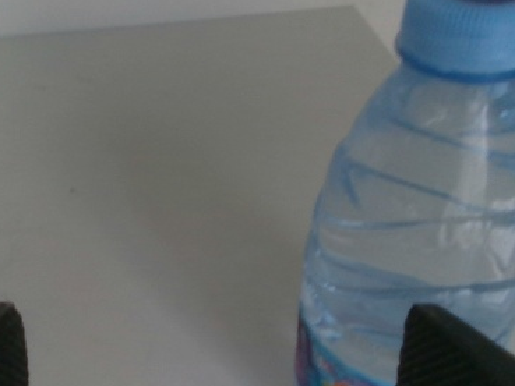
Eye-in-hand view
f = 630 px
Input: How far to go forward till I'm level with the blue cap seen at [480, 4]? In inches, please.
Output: 1.8 in
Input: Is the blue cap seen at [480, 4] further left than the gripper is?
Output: No
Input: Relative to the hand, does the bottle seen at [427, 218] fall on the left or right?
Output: Right
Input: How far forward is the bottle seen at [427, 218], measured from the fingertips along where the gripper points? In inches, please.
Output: 2.0 in
